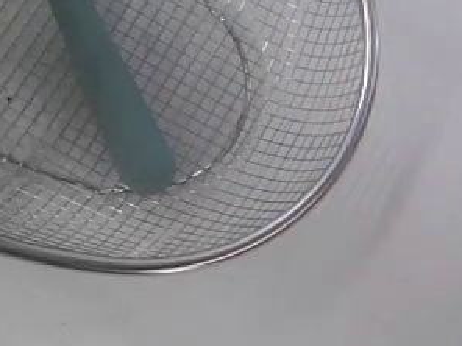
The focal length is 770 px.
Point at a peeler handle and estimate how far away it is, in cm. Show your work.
Location: (131, 134)
Endpoints: (85, 94), (129, 74)
Apparent size = √((129 − 85)² + (94 − 74)²) = 48 px
Real size ≈ 2.1 cm
Depth = focal length × real size / apparent size = 770 × 2.1 / 48 = 33.7 cm
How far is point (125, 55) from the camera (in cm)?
35.9
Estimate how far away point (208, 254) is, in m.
0.295
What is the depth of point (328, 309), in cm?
36.9
